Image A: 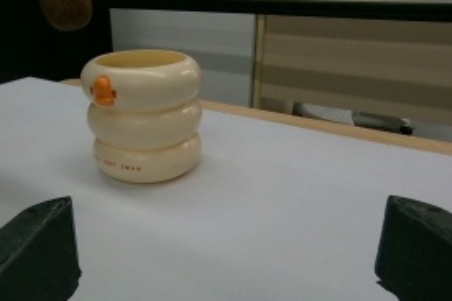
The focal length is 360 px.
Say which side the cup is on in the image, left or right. Left
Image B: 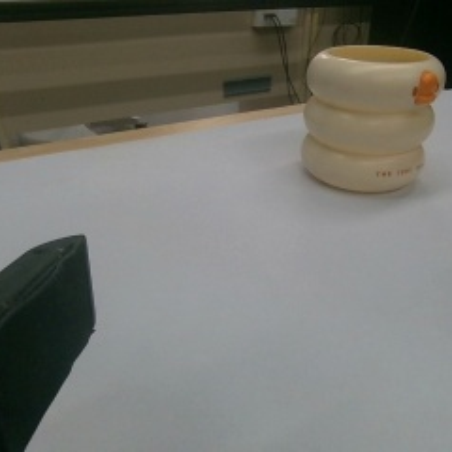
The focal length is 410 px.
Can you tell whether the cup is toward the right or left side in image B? Right
